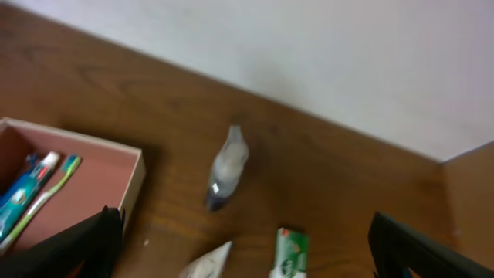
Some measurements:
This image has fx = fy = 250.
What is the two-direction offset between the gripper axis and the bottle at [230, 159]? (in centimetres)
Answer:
Left by 2 centimeters; down by 9 centimeters.
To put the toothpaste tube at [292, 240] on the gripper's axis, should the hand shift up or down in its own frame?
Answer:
Down.
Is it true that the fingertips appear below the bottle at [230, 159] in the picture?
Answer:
Yes.
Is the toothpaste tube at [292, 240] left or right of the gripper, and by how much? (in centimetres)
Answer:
Right by 8 centimeters.
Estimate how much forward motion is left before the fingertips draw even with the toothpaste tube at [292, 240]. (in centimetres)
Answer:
Approx. 24 centimeters.
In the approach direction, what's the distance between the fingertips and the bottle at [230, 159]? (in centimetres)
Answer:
Approx. 21 centimeters.
